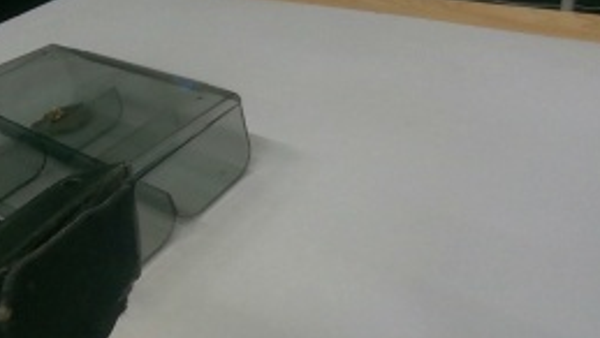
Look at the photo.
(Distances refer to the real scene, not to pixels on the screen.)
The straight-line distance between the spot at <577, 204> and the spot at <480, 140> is seven centimetres.
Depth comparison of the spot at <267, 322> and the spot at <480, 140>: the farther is the spot at <480, 140>.
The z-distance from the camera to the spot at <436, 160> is twenty-eight centimetres.
